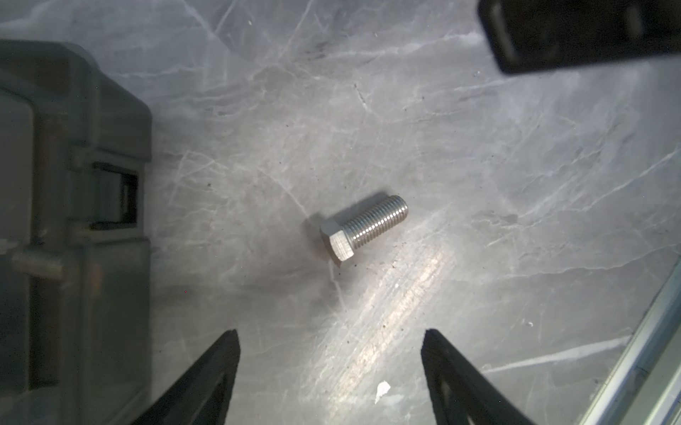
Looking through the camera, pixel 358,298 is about 146 mm away.
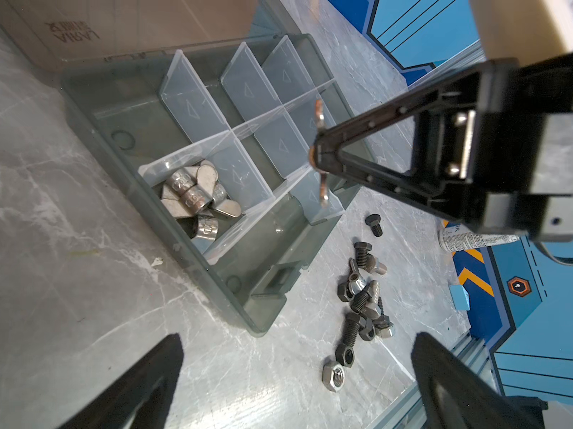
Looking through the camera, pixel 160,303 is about 185 mm away.
